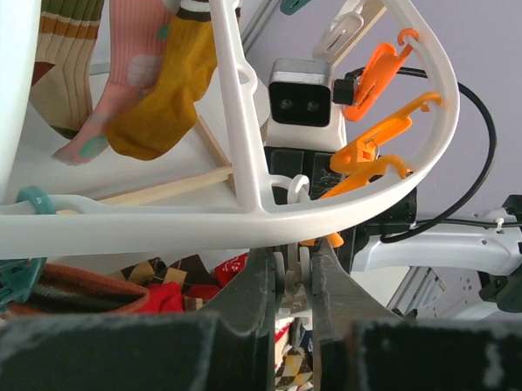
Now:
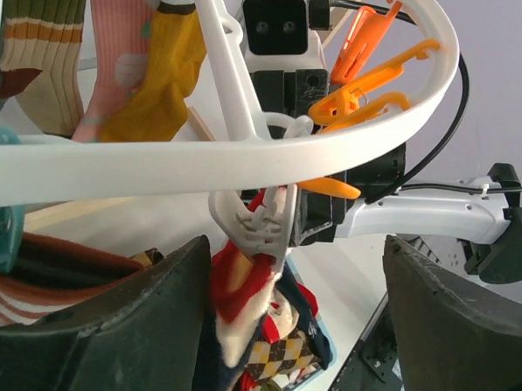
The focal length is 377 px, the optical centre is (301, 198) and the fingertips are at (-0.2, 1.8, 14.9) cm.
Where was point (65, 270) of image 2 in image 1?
[77, 296]
